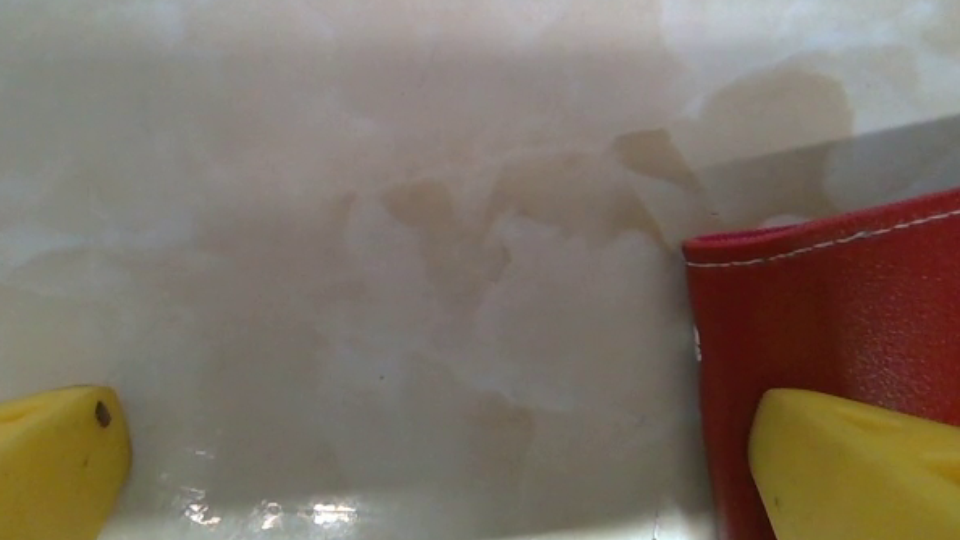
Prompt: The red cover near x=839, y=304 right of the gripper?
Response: Yep.

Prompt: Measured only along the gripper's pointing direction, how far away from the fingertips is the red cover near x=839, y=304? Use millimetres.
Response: 7 mm.

